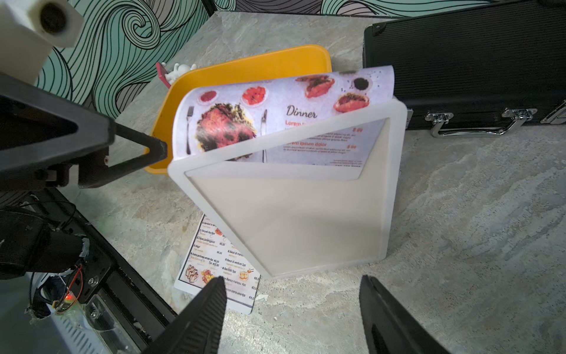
(1) In which direction and by how much should the end effector translate sideways to align with the DIM SUM INN menu seen at (213, 258)?
Solution: 4.8 inches left
(2) Relative to the TCP, is the milky-white menu holder seen at (301, 226) off to the right? True or false?
Solution: true
